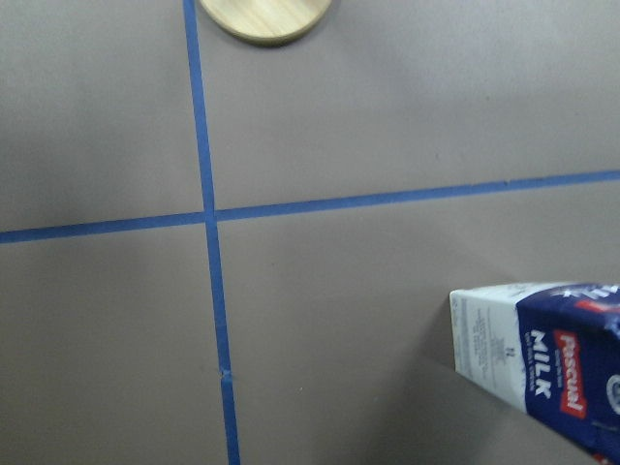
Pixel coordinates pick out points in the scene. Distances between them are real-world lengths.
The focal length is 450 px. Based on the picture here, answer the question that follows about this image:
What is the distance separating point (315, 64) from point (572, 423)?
0.33 m

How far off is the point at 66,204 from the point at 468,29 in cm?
38.8

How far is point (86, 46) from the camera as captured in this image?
15.25 inches

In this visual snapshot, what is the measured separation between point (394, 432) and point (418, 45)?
344 millimetres

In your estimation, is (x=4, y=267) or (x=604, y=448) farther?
(x=4, y=267)

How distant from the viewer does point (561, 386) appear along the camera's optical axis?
254 millimetres

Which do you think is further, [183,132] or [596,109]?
[596,109]

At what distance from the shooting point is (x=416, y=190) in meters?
0.40

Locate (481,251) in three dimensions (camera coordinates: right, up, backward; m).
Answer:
(0.153, -0.015, -0.403)

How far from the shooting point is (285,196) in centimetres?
39.3

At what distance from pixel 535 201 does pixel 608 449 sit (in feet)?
0.78

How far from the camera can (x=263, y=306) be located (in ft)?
1.27

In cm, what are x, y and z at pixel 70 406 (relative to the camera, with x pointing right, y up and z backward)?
(-19.9, -14.2, -37.2)

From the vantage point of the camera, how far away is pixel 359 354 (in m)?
0.39

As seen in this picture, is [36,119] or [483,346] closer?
[483,346]

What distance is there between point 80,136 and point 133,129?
0.04 m

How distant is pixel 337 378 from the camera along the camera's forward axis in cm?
38.8

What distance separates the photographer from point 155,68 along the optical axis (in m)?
0.39

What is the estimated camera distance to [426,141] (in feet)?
1.33

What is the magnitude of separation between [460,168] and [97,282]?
33.1 centimetres

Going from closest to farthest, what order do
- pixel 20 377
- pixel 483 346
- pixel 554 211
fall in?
pixel 483 346 → pixel 20 377 → pixel 554 211

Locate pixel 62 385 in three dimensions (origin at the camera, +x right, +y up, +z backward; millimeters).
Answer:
(-205, -124, -372)

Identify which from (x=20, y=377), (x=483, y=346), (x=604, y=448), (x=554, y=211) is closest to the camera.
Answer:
(x=604, y=448)
